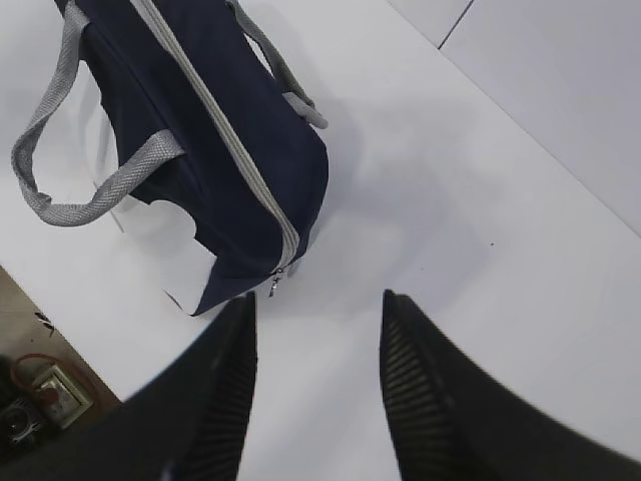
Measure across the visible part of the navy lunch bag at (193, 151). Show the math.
Real size ≈ 22.1 cm
Edges: (37, 107), (325, 189)
Apparent size = sqrt((325 - 37)^2 + (189 - 107)^2) = 299 px
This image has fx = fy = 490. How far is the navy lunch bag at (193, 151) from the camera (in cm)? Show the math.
Depth = focal length * real size / apparent size = 490 * 22.1 / 299 = 36.2 cm
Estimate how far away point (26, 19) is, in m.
0.538
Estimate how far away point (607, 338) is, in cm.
59.0
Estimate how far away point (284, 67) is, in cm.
43.6
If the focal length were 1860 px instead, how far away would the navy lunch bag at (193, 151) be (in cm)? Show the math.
Depth = focal length * real size / apparent size = 1860 * 22.1 / 299 = 137.5 cm
